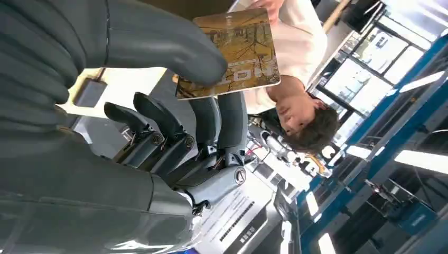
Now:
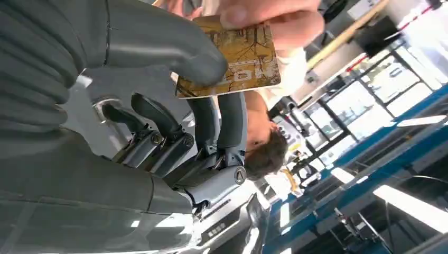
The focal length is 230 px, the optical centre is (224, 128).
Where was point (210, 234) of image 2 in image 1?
[243, 240]
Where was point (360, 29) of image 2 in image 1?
[344, 10]
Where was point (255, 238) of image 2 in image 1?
[289, 231]
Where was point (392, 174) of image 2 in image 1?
[408, 138]
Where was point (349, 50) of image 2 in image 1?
[338, 31]
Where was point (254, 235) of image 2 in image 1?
[288, 228]
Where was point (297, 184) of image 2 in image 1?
[323, 165]
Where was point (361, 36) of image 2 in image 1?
[345, 15]
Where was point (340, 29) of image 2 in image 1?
[327, 14]
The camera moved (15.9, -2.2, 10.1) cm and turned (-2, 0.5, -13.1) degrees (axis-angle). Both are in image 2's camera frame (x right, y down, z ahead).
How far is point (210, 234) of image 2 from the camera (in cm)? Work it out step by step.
Same point in image 1: (243, 240)
Lens distortion: small
Without the rotation = (243, 240) rotated by (2, -0.5, 13.1) degrees = (216, 231)
Shift in x = 216 − 210 = 6 px, too small to triangulate
Depth by eye ≈ 643.6 cm
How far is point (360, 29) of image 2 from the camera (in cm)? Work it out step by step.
Same point in image 1: (344, 10)
Lens distortion: small
Without the rotation = (344, 10) rotated by (2, -0.5, 13.1) degrees = (368, 31)
Shift in x = 368 − 360 = 8 px, too small to triangulate
Depth by eye ≈ 255.3 cm
